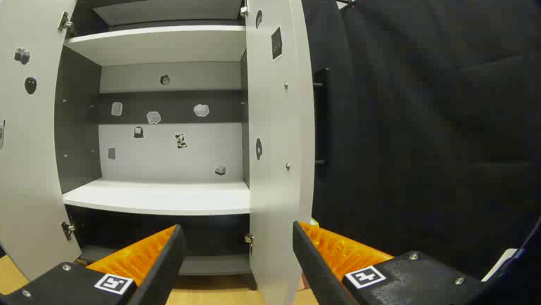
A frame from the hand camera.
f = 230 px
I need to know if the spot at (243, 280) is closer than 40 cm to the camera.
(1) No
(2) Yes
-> 1
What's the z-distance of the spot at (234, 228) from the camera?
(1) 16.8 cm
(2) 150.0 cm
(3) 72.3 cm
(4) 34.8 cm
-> 3
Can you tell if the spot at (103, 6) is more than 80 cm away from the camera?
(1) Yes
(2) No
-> 2
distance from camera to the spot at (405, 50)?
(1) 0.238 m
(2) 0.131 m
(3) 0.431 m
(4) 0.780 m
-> 4
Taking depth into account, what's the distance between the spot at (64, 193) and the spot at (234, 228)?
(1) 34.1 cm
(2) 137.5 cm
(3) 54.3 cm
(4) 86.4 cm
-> 3
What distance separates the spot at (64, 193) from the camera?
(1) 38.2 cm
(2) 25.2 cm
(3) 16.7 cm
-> 1
